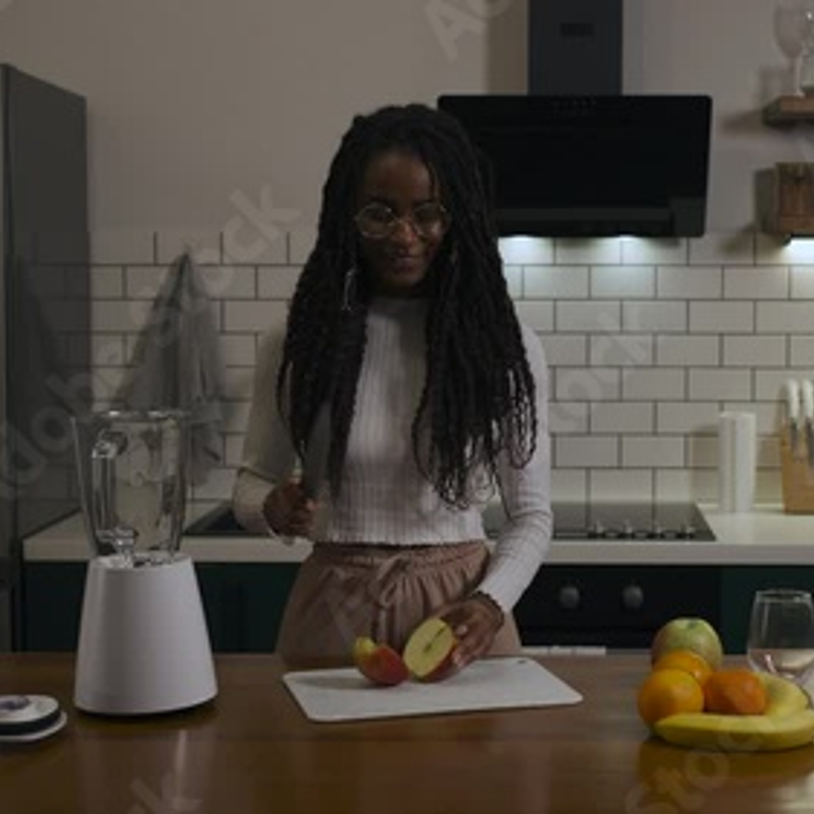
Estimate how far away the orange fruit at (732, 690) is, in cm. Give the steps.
Edges: (703, 690), (767, 690)
Physical size ~ 7.3 cm
Apparent size = 767 - 703 = 64 px
Focal length ~ 1700 px
Depth = focal length * physical size / apparent size = 1700 * 7.3 / 64 = 193.9 cm
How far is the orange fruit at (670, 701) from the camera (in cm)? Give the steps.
Edges: (637, 697), (704, 697)
Physical size ~ 7.5 cm
Apparent size = 704 - 637 = 67 px
Depth = focal length * physical size / apparent size = 1700 * 7.5 / 67 = 190.3 cm
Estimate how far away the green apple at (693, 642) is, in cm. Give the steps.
Edges: (651, 646), (723, 649)
Physical size ~ 9.0 cm
Apparent size = sqrt((723 - 651)**2 + (649 - 646)**2) = 72 px
Depth = focal length * physical size / apparent size = 1700 * 9.0 / 72 = 212.5 cm
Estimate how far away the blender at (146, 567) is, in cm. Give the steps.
Edges: (146, 411), (144, 715)
Physical size ~ 35.8 cm
Apparent size = sqrt((146 - 144)**2 + (715 - 411)**2) = 304 px
Depth = focal length * physical size / apparent size = 1700 * 35.8 / 304 = 200.2 cm
